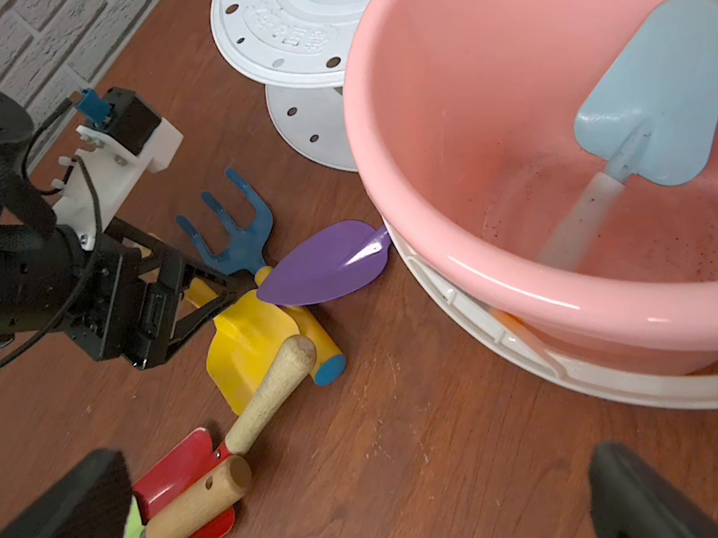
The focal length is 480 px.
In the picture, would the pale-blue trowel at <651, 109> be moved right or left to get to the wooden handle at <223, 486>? left
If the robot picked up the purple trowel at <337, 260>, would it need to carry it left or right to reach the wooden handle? left
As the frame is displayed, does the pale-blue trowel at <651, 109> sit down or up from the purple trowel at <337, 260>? up
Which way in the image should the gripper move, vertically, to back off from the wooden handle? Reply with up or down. up
